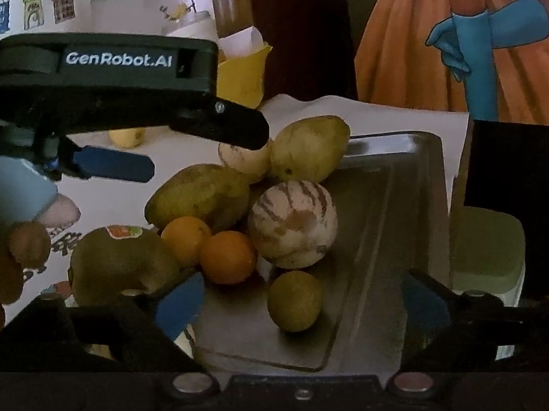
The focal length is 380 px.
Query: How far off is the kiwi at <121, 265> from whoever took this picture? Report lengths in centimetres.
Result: I'd say 17.3 centimetres.
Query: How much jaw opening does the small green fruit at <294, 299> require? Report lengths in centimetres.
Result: Looks like 2.6 centimetres.
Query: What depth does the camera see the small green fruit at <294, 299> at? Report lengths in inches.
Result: I'd say 6.5 inches.
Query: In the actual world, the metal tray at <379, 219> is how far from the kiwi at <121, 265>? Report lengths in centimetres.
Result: Around 16.6 centimetres, point to point.
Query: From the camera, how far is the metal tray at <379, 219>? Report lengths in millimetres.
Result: Its depth is about 252 millimetres.
